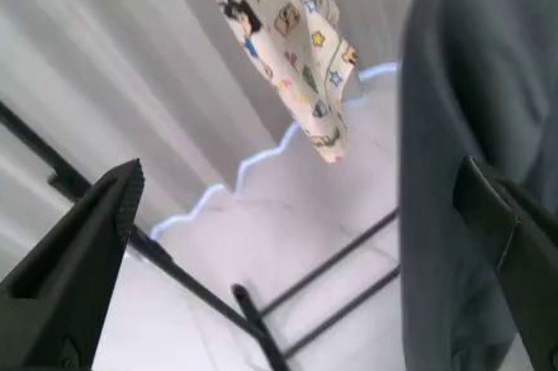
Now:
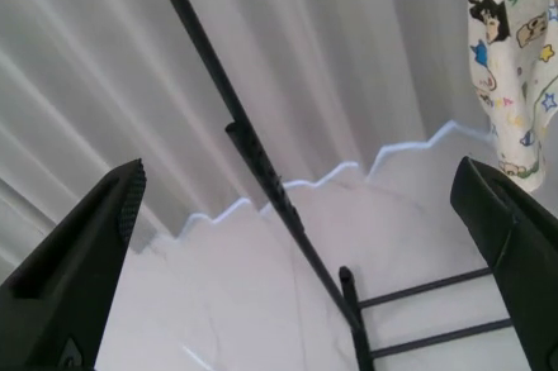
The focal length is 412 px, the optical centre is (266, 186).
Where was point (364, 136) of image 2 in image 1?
[219, 156]
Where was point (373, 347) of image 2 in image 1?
[282, 349]
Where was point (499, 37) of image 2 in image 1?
[253, 29]
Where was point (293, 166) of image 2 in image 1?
[161, 205]
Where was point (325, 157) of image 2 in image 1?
[189, 187]
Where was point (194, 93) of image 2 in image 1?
[31, 160]
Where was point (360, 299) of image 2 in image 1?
[259, 308]
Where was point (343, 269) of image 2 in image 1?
[235, 286]
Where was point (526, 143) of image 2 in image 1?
[319, 115]
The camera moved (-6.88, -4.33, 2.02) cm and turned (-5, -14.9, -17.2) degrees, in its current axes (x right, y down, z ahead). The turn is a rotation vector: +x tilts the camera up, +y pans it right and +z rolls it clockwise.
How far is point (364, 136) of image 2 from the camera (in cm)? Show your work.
Same point in image 1: (219, 156)
Lens distortion: small
Corrected for the turn = (219, 156) rotated by (5, 14.9, 17.2) degrees = (342, 123)
Shift in x = 342 - 364 = -22 px
Pixels from centre = 342 - 266 = 76 px
Depth = (focal length * move right - pixels from centre * move ahead) / shift = (412 * (-6.88) - 76 * 2.02) / (-22) = (-2834.56 - 153.52) / (-22) = -2988.08 / (-22) = 135.8 cm
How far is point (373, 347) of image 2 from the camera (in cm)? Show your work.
Same point in image 1: (282, 349)
Lens distortion: small
Corrected for the turn = (282, 349) rotated by (5, 14.9, 17.2) degrees = (344, 327)
Shift in x = 344 - 373 = -29 px
Pixels from centre = 344 - 266 = 78 px
Depth = (focal length * move right - pixels from centre * move ahead) / shift = (412 * (-6.88) - 78 * 2.02) / (-29) = (-2834.56 - 157.56) / (-29) = -2992.12 / (-29) = 103.2 cm
